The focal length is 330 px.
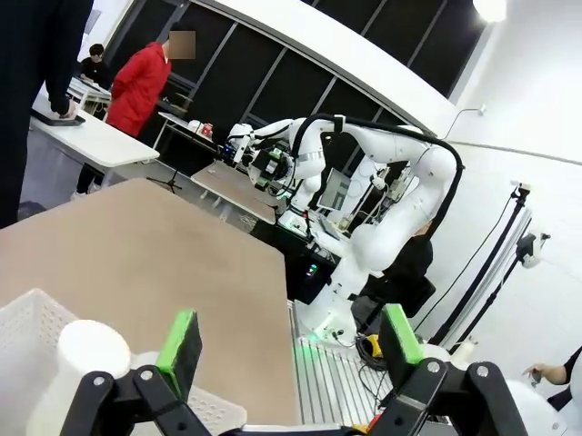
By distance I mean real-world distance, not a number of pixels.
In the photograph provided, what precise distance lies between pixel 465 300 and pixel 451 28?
5.276 m

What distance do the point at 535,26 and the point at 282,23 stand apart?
142.93 inches

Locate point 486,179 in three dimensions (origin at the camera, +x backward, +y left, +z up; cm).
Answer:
(-329.9, -226.2, 51.3)

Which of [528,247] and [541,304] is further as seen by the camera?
[541,304]

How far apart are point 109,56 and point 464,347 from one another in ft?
18.338

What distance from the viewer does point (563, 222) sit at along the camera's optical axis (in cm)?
209.5

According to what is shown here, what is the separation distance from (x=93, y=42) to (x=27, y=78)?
181.14 inches

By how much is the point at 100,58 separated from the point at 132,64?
250.2 centimetres

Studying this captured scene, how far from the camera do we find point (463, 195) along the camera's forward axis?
3.588m

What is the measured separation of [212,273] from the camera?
758mm

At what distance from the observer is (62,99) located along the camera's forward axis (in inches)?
37.57

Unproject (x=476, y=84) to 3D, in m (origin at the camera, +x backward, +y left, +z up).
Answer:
(-4.177, -2.870, 2.140)

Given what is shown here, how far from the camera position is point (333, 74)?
4.499m

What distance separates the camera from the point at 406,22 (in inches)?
161.96

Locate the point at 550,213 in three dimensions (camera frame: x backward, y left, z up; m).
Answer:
(-2.272, -2.326, 0.097)

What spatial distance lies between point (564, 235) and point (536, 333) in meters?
0.847

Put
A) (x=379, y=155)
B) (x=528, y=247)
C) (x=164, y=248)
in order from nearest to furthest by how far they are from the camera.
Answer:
(x=164, y=248) → (x=379, y=155) → (x=528, y=247)

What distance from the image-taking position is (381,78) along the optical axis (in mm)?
4284

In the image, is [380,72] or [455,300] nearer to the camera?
[455,300]

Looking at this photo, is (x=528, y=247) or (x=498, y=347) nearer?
(x=528, y=247)

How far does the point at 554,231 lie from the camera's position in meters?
2.168

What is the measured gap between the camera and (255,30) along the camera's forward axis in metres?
4.131

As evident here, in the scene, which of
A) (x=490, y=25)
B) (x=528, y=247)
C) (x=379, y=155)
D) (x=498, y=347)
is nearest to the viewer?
(x=379, y=155)
